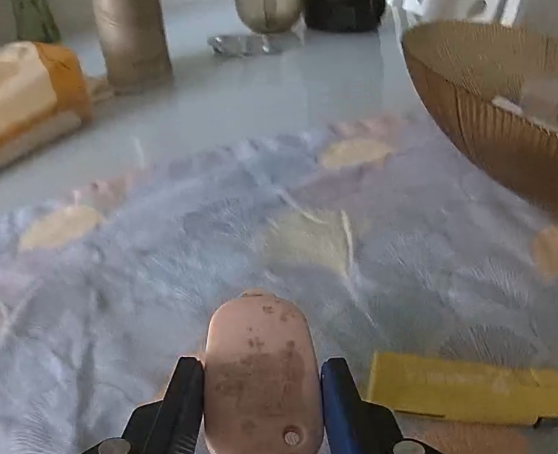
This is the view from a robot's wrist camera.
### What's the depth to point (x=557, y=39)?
About 30.4 cm from the camera.

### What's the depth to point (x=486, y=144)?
About 19.2 cm from the camera.

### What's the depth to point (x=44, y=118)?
About 30.7 cm from the camera.

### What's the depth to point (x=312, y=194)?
About 24.1 cm from the camera.

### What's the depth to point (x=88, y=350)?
About 16.2 cm from the camera.

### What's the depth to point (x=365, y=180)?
About 25.1 cm from the camera.

